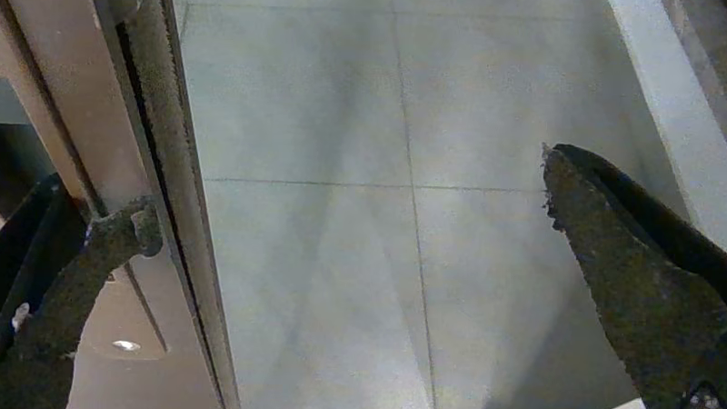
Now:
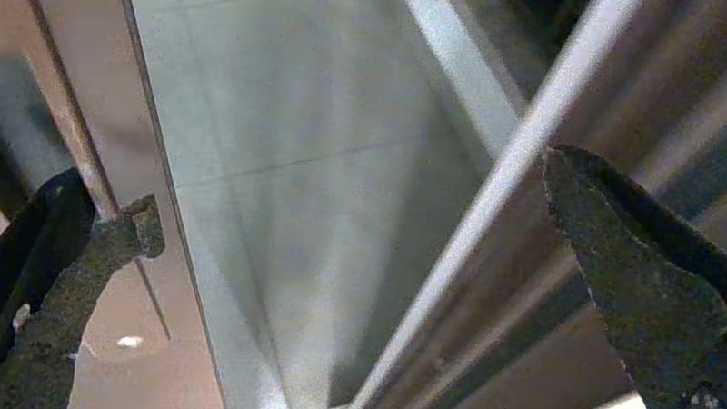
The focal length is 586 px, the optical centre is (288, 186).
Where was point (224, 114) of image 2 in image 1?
[419, 126]
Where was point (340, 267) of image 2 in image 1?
[510, 304]
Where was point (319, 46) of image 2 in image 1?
[524, 77]
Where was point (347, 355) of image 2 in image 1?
[504, 391]
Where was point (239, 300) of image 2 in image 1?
[404, 311]
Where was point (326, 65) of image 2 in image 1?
[529, 98]
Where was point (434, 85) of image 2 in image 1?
[641, 142]
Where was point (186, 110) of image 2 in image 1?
[382, 113]
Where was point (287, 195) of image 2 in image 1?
[468, 220]
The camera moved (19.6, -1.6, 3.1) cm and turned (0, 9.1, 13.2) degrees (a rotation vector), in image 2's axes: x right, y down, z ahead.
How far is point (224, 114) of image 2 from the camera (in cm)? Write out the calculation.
In image 1: (419, 126)
Lens distortion: small
Without the rotation = (419, 126) rotated by (0, -9.1, -13.2) degrees = (308, 110)
Parallax in x = 308 - 224 = 84 px
Pixels from centre = 308 - 288 = 20 px
Depth = (focal length * move right - pixels from centre * move ahead) / parallax = (586 * 19.6 - 20 * 3.1) / 84 = (11485.6 - 62) / 84 = 11423.6 / 84 = 136.0 cm
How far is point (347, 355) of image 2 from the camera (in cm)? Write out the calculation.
In image 1: (504, 391)
Lens distortion: small
Without the rotation = (504, 391) rotated by (0, -9.1, -13.2) degrees = (442, 339)
Parallax in x = 442 - 347 = 95 px
Pixels from centre = 442 - 288 = 154 px
Depth = (focal length * move right - pixels from centre * move ahead) / parallax = (586 * 19.6 - 154 * 3.1) / 95 = (11485.6 - 477.4) / 95 = 11008.2 / 95 = 115.9 cm
